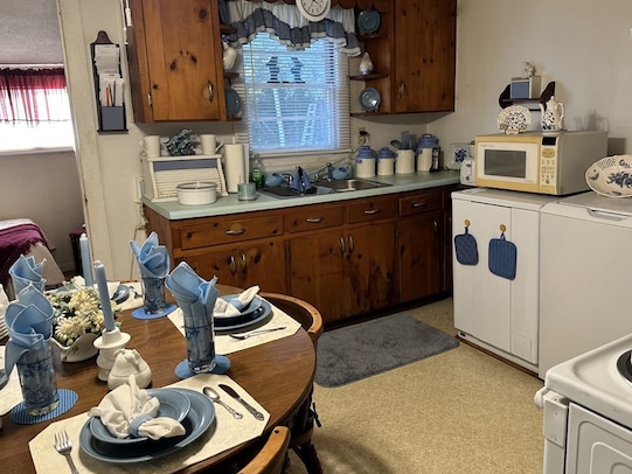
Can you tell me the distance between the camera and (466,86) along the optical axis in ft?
12.8

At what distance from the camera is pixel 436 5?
3760mm

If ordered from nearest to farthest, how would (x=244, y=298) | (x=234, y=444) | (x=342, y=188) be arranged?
(x=234, y=444), (x=244, y=298), (x=342, y=188)

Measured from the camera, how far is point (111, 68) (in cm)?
311

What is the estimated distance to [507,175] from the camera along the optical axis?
9.34ft

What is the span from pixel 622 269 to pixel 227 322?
67.6 inches

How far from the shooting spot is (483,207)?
2.84 m

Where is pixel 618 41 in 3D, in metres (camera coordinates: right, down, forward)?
(1.75, -1.13, 2.81)

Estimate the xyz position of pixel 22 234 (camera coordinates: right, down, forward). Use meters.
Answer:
(-2.49, -0.03, 4.38)

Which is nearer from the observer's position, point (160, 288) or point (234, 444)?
point (234, 444)

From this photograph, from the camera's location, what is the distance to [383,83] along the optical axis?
377 cm

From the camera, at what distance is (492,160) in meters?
2.94

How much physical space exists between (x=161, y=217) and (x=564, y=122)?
2612mm

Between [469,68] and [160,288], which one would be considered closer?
[160,288]

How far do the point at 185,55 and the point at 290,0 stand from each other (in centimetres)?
86

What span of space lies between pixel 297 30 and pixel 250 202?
134cm

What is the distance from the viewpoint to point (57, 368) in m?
1.42

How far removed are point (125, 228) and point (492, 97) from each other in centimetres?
277

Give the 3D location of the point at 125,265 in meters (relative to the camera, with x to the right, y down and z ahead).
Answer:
(-1.26, 0.19, 3.40)

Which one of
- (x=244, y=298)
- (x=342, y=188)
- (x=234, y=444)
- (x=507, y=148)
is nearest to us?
(x=234, y=444)

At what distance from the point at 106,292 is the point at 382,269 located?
242 centimetres

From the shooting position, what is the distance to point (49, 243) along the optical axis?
534cm
